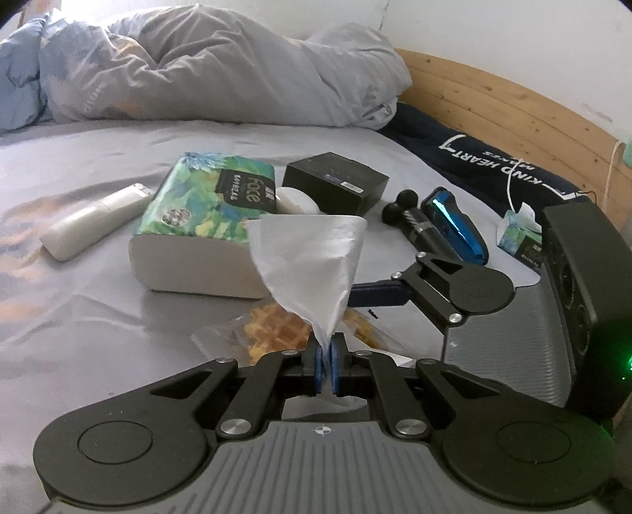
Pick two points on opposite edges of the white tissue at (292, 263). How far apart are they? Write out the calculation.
True size ≈ 5.6 cm
Edge pixels: (249, 245), (350, 288)
Size in pixels = sqrt((350 - 249)^2 + (288 - 245)^2) = 110 px
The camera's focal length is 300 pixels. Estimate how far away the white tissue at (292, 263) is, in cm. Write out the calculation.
Distance from the camera = focal length * true size / size in pixels = 300 * 5.6 / 110 = 15.3 cm
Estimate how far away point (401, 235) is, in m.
0.358
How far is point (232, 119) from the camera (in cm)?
57.1
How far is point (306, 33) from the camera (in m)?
1.071
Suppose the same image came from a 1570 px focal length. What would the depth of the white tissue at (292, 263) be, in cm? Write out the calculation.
Distance from the camera = focal length * true size / size in pixels = 1570 * 5.6 / 110 = 79.9 cm
